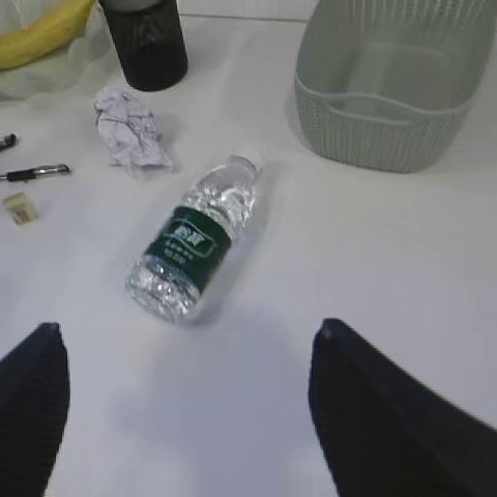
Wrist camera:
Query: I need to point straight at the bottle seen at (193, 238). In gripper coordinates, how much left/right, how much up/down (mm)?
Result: right 11 mm, then down 106 mm
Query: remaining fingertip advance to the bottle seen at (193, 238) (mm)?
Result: 274 mm
